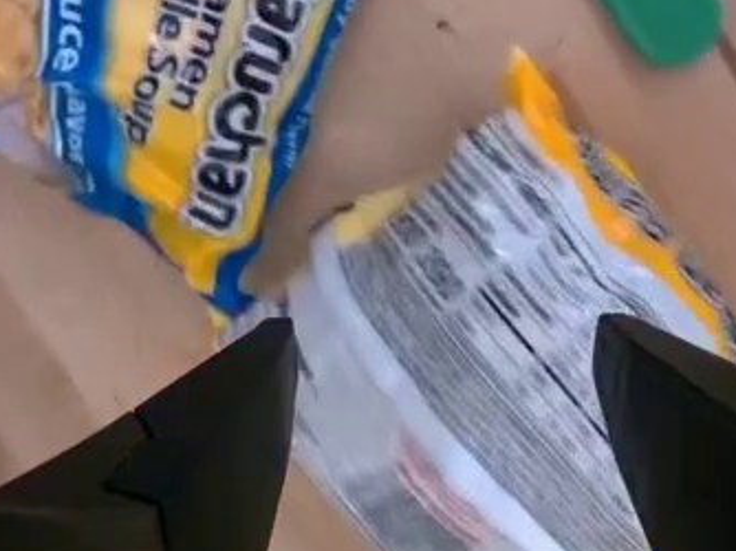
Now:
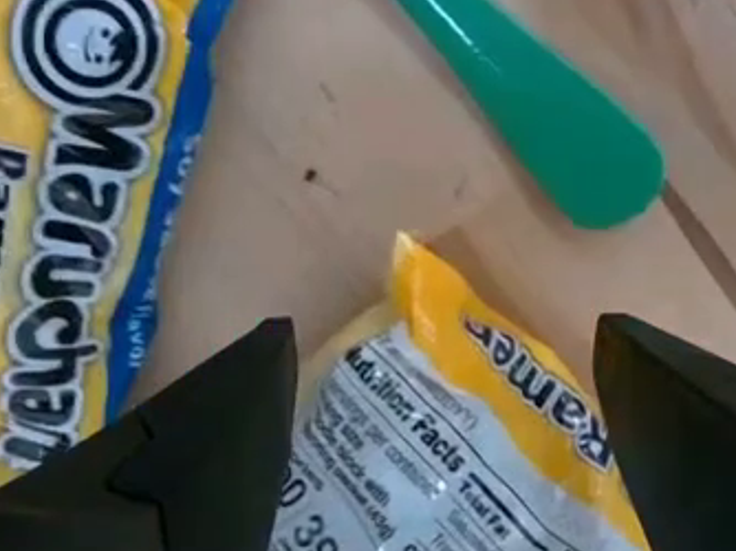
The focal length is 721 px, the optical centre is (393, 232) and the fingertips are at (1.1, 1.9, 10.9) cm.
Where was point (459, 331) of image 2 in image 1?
[556, 124]
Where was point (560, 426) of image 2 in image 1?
[625, 210]
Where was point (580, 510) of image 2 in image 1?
[639, 271]
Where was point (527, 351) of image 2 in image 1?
[603, 156]
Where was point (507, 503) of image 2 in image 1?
[584, 253]
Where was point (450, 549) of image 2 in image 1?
[537, 275]
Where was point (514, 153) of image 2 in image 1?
[606, 8]
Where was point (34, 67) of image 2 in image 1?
out of view
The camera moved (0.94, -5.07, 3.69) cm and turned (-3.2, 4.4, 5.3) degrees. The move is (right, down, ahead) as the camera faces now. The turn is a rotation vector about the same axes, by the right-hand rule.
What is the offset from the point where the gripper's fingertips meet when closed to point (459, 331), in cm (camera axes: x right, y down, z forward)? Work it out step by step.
Same point in image 1: (556, 124)
Lens distortion: small
With the camera's turn undone = (556, 124) rotated by (3.2, -4.4, -5.3) degrees = (488, 72)
Shift in y = 72 − 331 = -259 px
Pixels from centre = 72 − 232 = -160 px
Depth = (focal length × move down − pixels from centre × move ahead) / shift = (721 × (-5.07) − (-160) × 3.69) / (-259) = (-3655.47 − (-590.4)) / (-259) = -3065.07 / (-259) = 11.8 cm
Right of the camera = (x − centre x) × depth / focal length = (459 − 393) × 11.8 / 721 = 1.1 cm
Down from the camera = (y − centre y) × depth / focal length = (331 − 232) × 11.8 / 721 = 1.6 cm
Offset = (right, down, depth) − fingertips = (1.1, 1.6, 11.8) − (1.1, 1.9, 10.9) = (0.0, -0.3, 0.9) cm
Would closing now pinch that exact spot? maybe
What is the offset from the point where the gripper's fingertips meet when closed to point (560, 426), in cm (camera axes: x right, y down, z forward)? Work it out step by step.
Same point in image 1: (625, 210)
Lens distortion: small
With the camera's turn undone = (625, 210) rotated by (3.2, -4.4, -5.3) degrees = (561, 152)
Shift in y = 152 − 426 = -274 px
Pixels from centre = 152 − 232 = -80 px
Depth = (focal length × move down − pixels from centre × move ahead) / shift = (721 × (-5.07) − (-80) × 3.69) / (-274) = (-3655.47 − (-295.2)) / (-274) = -3360.27 / (-274) = 12.3 cm
Right of the camera = (x − centre x) × depth / focal length = (560 − 393) × 12.3 / 721 = 2.8 cm
Down from the camera = (y − centre y) × depth / focal length = (426 − 232) × 12.3 / 721 = 3.3 cm
Offset = (right, down, depth) − fingertips = (2.8, 3.3, 12.3) − (1.1, 1.9, 10.9) = (1.7, 1.4, 1.4) cm
Would closing now pinch that exact spot? no
